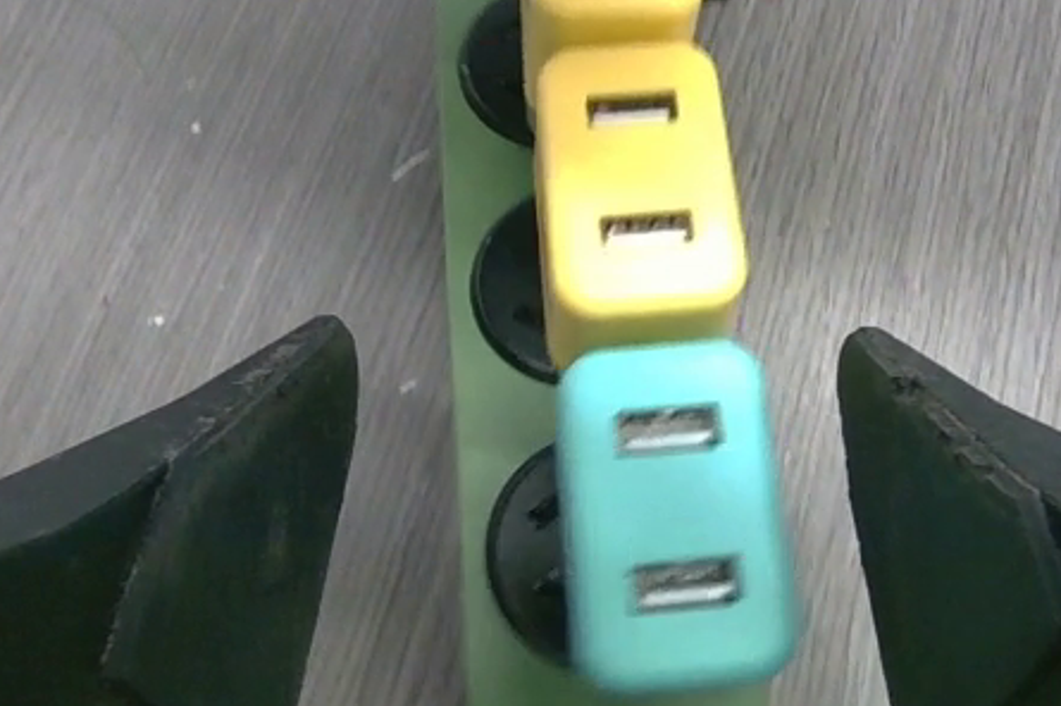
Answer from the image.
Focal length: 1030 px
Is a finger opening of 1.2 cm too small for the teal boxy USB plug at x=678, y=564?
(a) Yes (b) No
Answer: a
vertically in the picture, does the teal boxy USB plug at x=678, y=564 go down or up to reach the yellow plug at x=637, y=194?
(a) down (b) up
Answer: b
